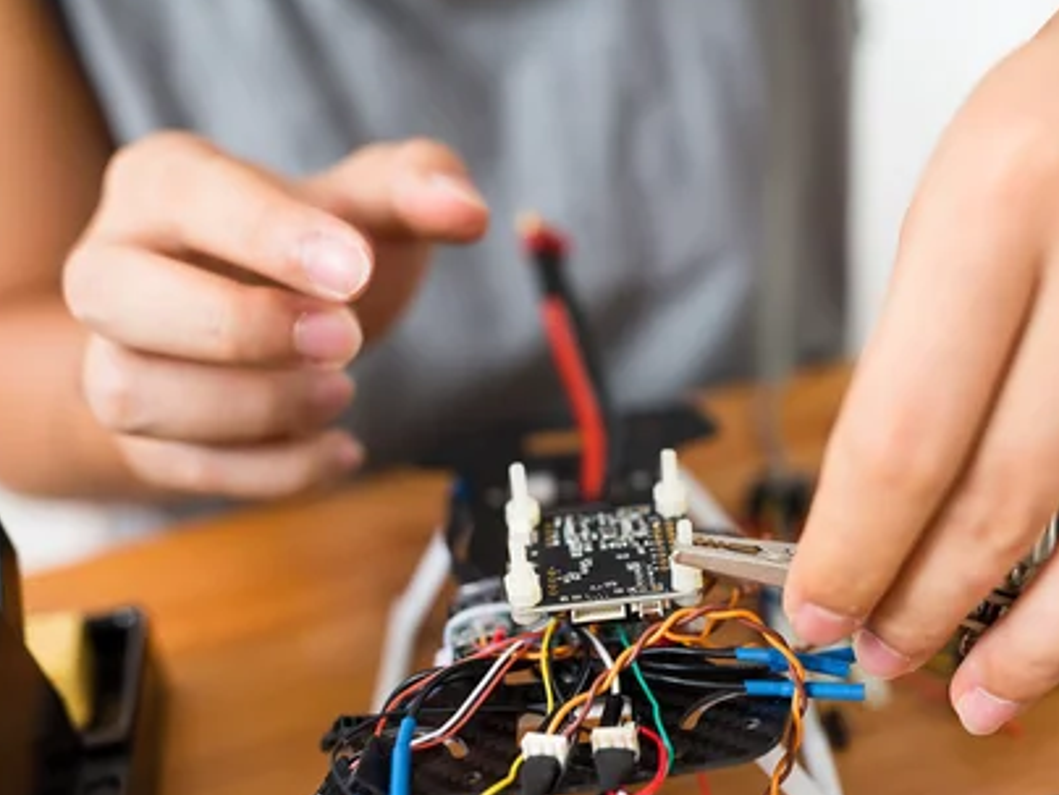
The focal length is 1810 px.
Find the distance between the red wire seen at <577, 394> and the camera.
17.8 in from the camera.
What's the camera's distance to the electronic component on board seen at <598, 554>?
Close to 13.5 in.
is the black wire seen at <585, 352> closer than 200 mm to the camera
Nope
